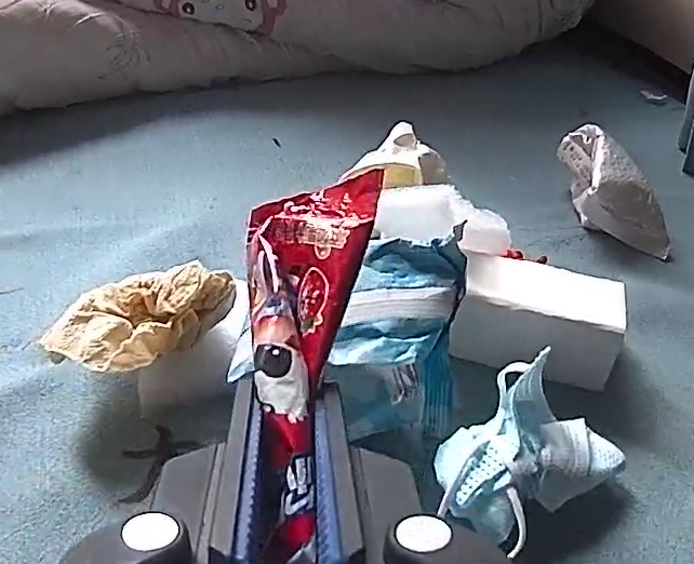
Q1. Camera-to-blue-and-white packet located at (397, 331) range? [centimetres] No need to be exact. Format: JSON
A1. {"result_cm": 22}

Q2. For this image, determine the depth of the surface at (57, 195). [centimetres] No need to be exact. Format: JSON
A2. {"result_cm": 37}

Q3. What's the length of the vector from the surface at (419, 160) to the surface at (402, 367)? [centimetres] No need to be exact. Format: JSON
A3. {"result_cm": 17}

Q4. Guess how far the surface at (637, 456) is from the lens. [centimetres] No need to be exact. Format: JSON
A4. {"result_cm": 24}

Q5. Quick sanity check: the surface at (588, 134) more than 22 cm out from the camera? Format: JSON
A5. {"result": true}

